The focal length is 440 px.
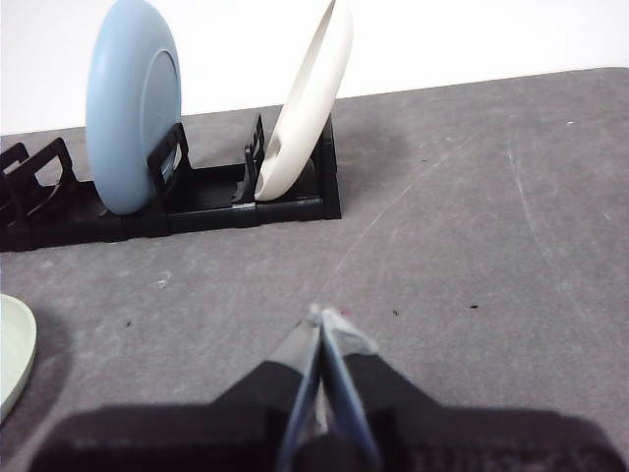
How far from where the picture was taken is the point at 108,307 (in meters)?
0.35

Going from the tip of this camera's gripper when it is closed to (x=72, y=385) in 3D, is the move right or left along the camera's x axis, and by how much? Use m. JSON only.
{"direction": "left", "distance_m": 0.161}

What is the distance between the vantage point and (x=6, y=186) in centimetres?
42.5

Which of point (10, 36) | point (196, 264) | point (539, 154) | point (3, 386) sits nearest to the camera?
point (3, 386)

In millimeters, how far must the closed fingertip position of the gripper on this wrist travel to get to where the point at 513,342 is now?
188

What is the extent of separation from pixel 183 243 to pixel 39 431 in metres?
0.20

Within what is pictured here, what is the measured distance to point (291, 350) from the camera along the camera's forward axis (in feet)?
0.33

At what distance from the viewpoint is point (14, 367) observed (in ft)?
0.96

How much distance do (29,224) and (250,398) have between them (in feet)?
1.48

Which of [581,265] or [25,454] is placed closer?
[25,454]

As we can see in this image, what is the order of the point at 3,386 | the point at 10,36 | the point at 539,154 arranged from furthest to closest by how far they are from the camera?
the point at 10,36 > the point at 539,154 > the point at 3,386

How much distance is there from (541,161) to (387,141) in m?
0.18

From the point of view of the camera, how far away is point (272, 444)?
63 mm

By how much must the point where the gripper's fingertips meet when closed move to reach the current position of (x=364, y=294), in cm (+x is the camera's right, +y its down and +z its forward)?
(3.1, 1.9, 19.4)

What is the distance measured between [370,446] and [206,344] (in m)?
0.25

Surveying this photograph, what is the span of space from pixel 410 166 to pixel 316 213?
141mm

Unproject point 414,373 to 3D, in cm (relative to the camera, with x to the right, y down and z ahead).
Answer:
(5.5, 8.2, 26.4)

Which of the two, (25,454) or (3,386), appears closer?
(25,454)

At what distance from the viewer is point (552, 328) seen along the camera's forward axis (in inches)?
11.00

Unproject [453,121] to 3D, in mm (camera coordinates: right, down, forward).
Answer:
(177, -153, 598)

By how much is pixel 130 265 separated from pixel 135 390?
15.0 centimetres

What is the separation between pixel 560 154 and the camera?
47.8 centimetres

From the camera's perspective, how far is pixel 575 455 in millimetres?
54

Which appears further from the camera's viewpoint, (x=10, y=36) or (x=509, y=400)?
(x=10, y=36)

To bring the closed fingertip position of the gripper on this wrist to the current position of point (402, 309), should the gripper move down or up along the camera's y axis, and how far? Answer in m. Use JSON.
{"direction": "down", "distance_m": 0.026}

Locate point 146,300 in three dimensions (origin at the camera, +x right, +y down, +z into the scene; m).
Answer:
(-0.139, 0.052, 0.352)

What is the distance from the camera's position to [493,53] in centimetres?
71.7
